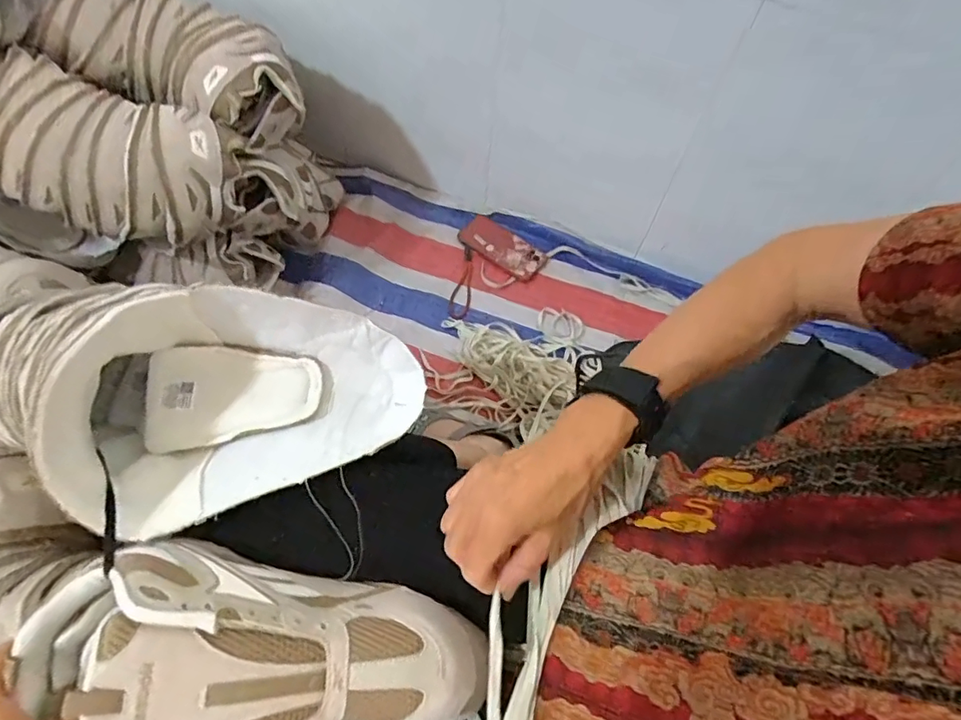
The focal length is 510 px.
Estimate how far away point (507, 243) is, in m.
0.94
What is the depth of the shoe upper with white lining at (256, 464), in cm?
37.4
